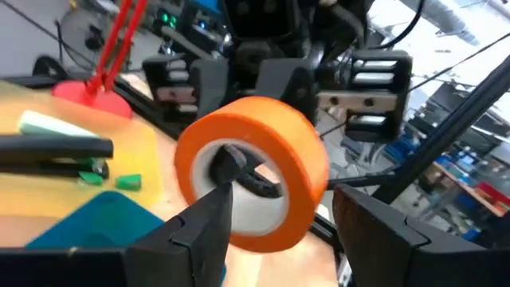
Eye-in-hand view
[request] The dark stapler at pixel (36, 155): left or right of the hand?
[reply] left
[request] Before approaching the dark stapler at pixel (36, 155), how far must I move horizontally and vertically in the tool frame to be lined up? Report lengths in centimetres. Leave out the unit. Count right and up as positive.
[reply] (-30.0, -7.0)
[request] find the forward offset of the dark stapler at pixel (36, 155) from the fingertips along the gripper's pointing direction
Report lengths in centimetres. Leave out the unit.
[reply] 21.2
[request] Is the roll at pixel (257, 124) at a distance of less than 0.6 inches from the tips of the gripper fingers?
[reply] no
